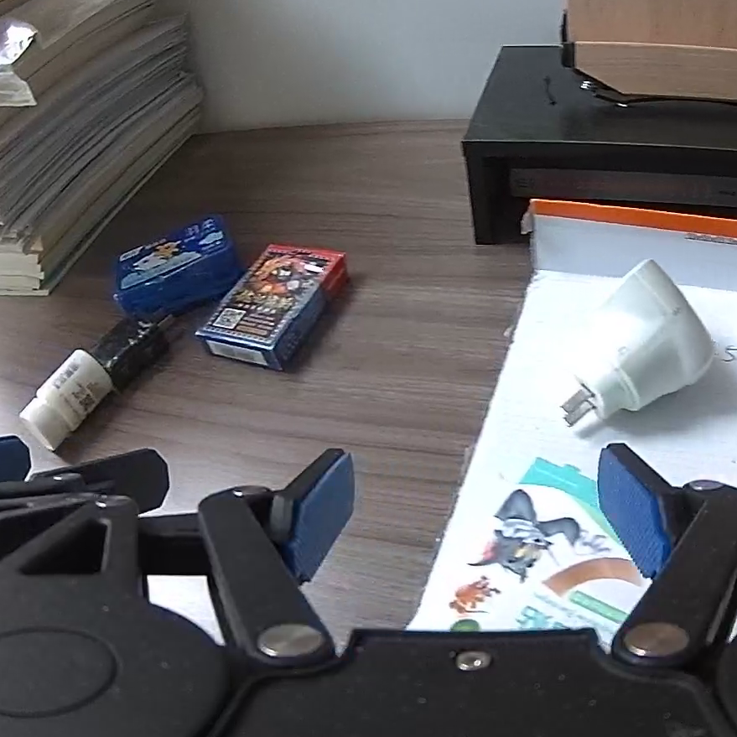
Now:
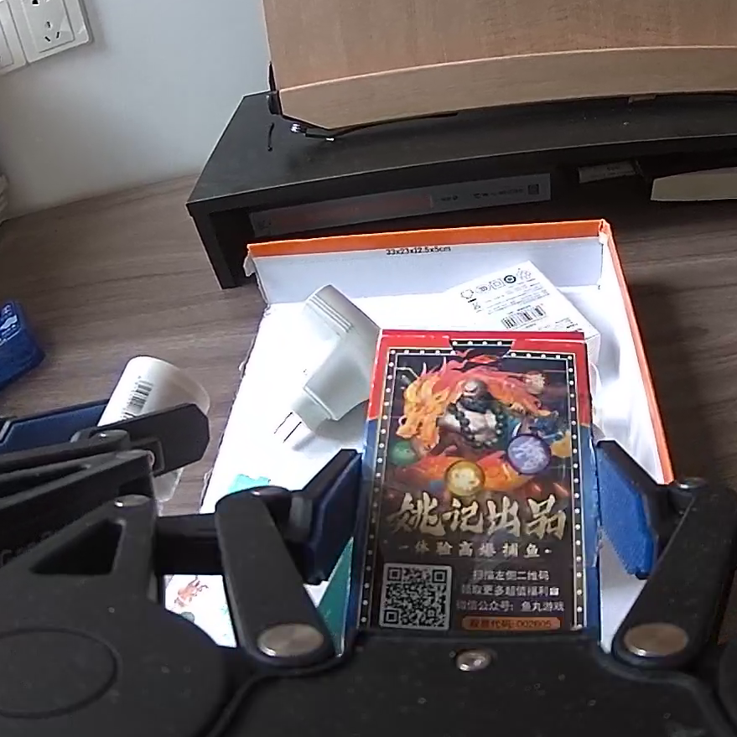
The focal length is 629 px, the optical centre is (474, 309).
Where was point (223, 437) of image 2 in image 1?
[487, 410]
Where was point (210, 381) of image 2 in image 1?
[467, 343]
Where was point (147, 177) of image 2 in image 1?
[370, 114]
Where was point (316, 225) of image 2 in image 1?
[583, 193]
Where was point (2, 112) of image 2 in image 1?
[213, 20]
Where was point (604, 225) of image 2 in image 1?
out of view
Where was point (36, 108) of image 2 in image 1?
[254, 21]
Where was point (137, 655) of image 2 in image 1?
on the gripper
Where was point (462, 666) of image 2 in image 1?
on the gripper
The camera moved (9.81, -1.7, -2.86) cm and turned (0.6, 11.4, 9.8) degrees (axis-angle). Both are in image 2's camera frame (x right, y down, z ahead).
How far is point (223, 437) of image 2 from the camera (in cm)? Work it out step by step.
In image 1: (487, 410)
Lens distortion: too large to triangulate
Depth by eye ≈ 33.5 cm
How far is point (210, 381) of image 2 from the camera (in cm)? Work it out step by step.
In image 1: (467, 343)
Lens distortion: too large to triangulate
Depth by eye ≈ 36.9 cm
